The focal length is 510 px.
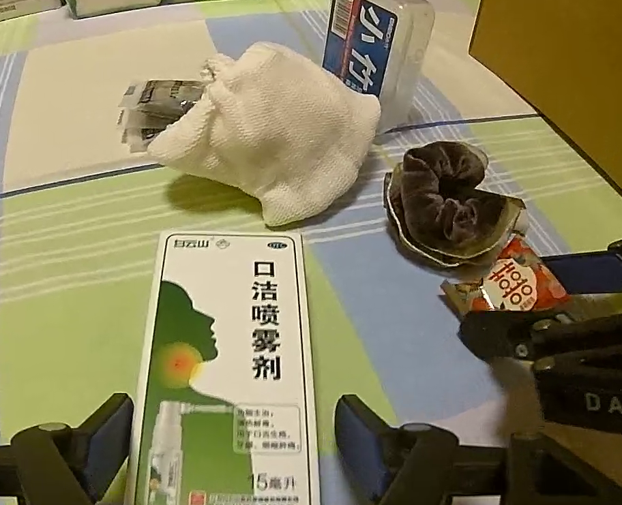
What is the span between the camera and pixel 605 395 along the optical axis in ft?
0.40

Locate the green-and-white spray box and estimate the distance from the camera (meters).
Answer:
(226,379), 0.150 meters

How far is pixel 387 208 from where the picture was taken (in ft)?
0.84

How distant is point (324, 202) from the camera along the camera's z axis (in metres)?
0.25

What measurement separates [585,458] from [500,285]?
8.6 cm

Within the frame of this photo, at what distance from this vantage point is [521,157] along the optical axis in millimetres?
318

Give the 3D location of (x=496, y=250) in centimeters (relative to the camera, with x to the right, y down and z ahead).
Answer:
(9.2, -0.2, 24.0)

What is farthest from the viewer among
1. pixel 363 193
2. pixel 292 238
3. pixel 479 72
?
pixel 479 72

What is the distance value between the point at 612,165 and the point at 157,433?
1.091 ft

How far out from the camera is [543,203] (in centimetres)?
29.0

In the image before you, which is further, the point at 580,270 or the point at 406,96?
the point at 406,96

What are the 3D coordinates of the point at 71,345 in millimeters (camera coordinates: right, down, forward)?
(-97, 38, 188)

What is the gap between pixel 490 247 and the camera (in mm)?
221

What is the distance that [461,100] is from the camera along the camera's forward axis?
1.154 feet

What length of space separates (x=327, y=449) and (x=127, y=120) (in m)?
0.21

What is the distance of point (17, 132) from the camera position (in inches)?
10.73

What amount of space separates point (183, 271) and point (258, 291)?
0.03 meters

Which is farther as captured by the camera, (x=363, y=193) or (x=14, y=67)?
(x=14, y=67)
